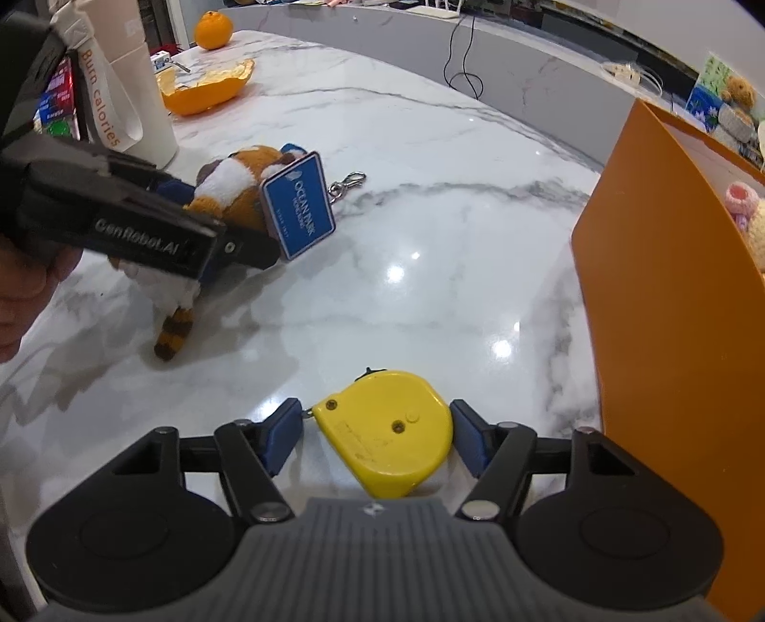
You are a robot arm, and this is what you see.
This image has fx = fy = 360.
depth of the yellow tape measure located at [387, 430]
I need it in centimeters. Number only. 13
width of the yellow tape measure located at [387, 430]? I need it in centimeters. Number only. 4
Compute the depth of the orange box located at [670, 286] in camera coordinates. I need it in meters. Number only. 0.11
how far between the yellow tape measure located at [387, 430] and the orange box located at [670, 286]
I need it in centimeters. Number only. 13
